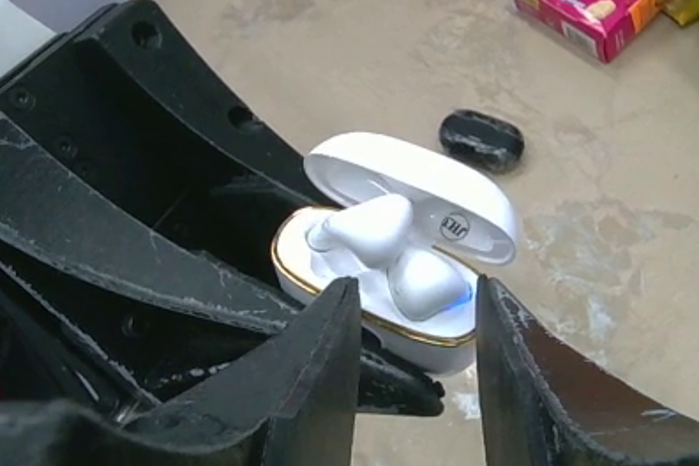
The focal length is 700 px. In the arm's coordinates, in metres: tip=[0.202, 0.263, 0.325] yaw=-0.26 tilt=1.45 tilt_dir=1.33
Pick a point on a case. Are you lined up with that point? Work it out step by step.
Case: at (375, 297)
Where the gripper would land if it went straight down: (415, 292)
Error right in the image ~ -0.009 m
Error up in the image ~ 0.001 m
Image right, in the arm's axes = (cos(yaw), sin(yaw)) = (cos(-0.26), sin(-0.26)) = (0.966, -0.257)
Image up, in the arm's axes = (-sin(yaw), cos(yaw)) = (0.257, 0.966)
Move = error right * image right + error up * image up = -0.009 * (0.966, -0.257) + 0.001 * (0.257, 0.966) = (-0.008, 0.003) m
Target = tip + move = (0.202, 0.263) + (-0.008, 0.003) = (0.194, 0.266) m
Distance to move = sqrt((-0.008)**2 + 0.003**2) = 0.009 m
Lined up (within 0.02 m)? 0.009 < 0.02, so yes
